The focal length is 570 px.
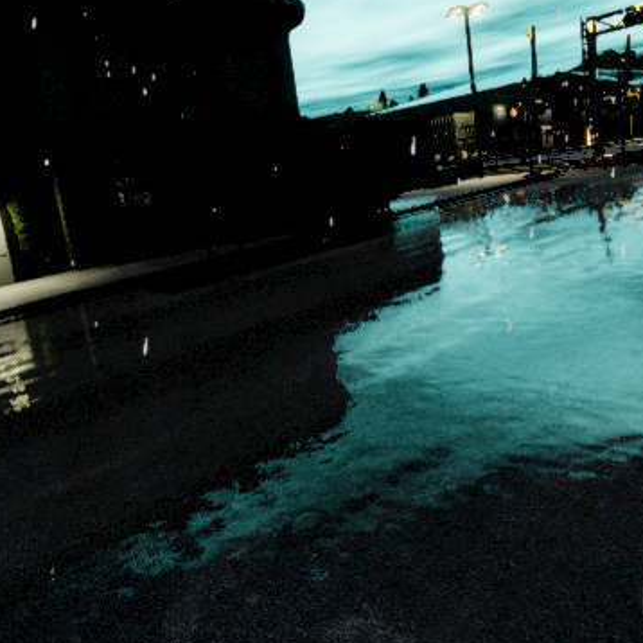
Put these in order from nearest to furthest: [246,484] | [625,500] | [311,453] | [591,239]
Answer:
1. [625,500]
2. [246,484]
3. [311,453]
4. [591,239]

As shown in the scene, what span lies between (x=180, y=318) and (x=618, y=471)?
8571 millimetres

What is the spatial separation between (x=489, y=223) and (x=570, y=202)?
4301mm

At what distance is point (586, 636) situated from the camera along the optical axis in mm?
3267

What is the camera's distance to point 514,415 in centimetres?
570

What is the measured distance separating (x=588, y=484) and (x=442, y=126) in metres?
35.3

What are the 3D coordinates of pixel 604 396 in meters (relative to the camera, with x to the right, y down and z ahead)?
(2.75, 0.70, 5.85)

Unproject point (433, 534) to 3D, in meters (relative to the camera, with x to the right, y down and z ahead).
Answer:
(0.77, 1.45, 4.20)

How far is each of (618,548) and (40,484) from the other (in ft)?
16.1

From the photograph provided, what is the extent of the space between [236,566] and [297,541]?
18.2 inches

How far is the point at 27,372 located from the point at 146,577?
632 centimetres

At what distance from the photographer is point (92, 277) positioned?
17.0 metres

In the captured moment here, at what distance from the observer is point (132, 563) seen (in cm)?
431

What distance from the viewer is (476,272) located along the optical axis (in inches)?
464

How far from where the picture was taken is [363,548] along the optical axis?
4.15 metres

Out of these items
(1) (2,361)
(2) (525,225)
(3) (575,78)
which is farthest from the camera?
(3) (575,78)

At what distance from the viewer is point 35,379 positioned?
348 inches

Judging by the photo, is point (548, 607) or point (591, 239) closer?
point (548, 607)

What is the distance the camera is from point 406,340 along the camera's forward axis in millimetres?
8263

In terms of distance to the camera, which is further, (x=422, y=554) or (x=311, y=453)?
(x=311, y=453)

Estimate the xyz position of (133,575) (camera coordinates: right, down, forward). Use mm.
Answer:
(-1324, 1758, 4176)

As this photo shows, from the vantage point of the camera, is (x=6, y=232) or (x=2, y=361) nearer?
(x=2, y=361)

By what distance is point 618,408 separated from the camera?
5.57 metres
